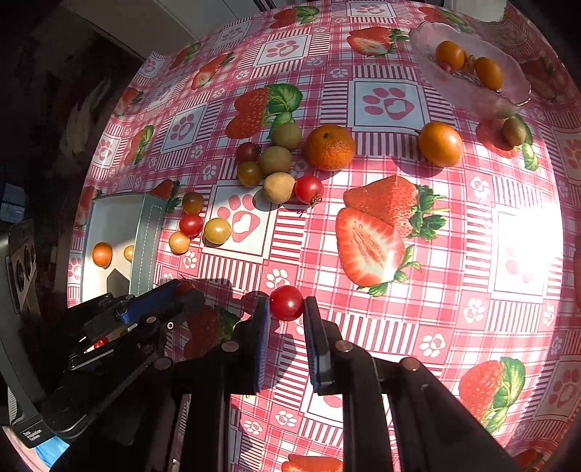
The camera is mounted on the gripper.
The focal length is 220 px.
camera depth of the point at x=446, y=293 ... 12.7 cm
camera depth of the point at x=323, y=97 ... 18.4 cm
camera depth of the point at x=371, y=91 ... 16.6 cm
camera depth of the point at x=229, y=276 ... 19.5 cm
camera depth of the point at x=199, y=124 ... 24.3 cm
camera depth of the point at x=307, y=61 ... 19.9 cm
